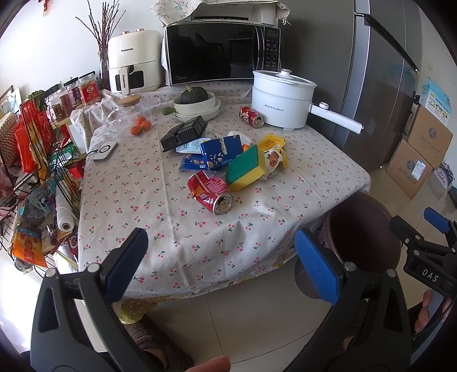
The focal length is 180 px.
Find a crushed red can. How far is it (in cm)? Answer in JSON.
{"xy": [210, 191], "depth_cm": 32.0}
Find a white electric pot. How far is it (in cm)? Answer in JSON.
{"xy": [281, 98], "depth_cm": 48.3}
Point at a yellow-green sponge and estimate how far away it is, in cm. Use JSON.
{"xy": [246, 167], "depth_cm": 31.8}
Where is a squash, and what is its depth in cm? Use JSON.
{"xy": [194, 96], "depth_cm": 54.3}
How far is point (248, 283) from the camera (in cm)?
48.8
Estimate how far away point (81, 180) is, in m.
0.47
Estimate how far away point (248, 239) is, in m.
0.29
